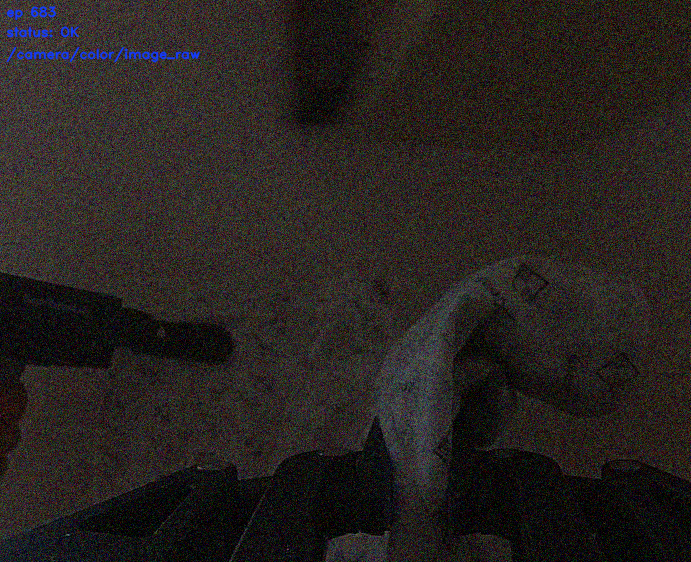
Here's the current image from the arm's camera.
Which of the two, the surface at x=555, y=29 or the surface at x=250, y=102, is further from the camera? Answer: The surface at x=250, y=102
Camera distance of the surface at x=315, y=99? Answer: 466 millimeters
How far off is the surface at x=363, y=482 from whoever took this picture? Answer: 91 millimeters
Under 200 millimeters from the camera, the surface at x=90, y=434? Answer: No
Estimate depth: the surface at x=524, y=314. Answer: 104 millimeters
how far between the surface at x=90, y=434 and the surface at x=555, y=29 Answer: 454 millimeters
